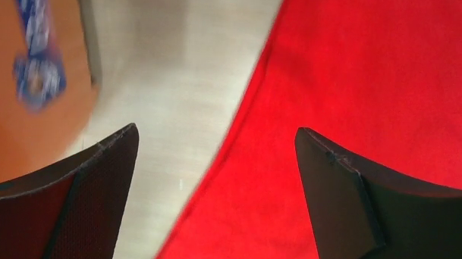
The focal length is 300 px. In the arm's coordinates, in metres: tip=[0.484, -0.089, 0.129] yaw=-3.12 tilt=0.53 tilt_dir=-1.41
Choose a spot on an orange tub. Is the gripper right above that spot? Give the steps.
Orange tub: at (13, 139)
Spot straight below the gripper: (230, 72)
Error right in the image: about -0.105 m
Error up in the image: about -0.005 m
Image right, in the arm's axes = (cos(yaw), sin(yaw)) = (cos(-3.12), sin(-3.12)) = (-1.000, -0.022)
Image up, in the arm's axes = (-sin(yaw), cos(yaw)) = (0.022, -1.000)
Move = error right * image right + error up * image up = -0.105 * (-1.000, -0.022) + (-0.005) * (0.022, -1.000) = (0.105, 0.007) m
Goal = tip + move = (0.484, -0.089) + (0.105, 0.007) = (0.589, -0.082) m
Length of the move = sqrt(0.105^2 + 0.007^2) = 0.105 m
Lined up (within 0.02 m)? 0.105 >= 0.02, so no
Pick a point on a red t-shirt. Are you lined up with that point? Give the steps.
Red t-shirt: at (362, 63)
Spot straight below the gripper: (230, 72)
Error right in the image: about 0.105 m
Error up in the image: about 0.011 m
Image right, in the arm's axes = (cos(yaw), sin(yaw)) = (cos(-3.12), sin(-3.12)) = (-1.000, -0.022)
Image up, in the arm's axes = (-sin(yaw), cos(yaw)) = (0.022, -1.000)
Move = error right * image right + error up * image up = 0.105 * (-1.000, -0.022) + 0.011 * (0.022, -1.000) = (-0.105, -0.013) m
Goal = tip + move = (0.484, -0.089) + (-0.105, -0.013) = (0.379, -0.102) m
Length of the move = sqrt((-0.105)^2 + (-0.013)^2) = 0.106 m
Lined up (within 0.02 m)? 0.106 >= 0.02, so no
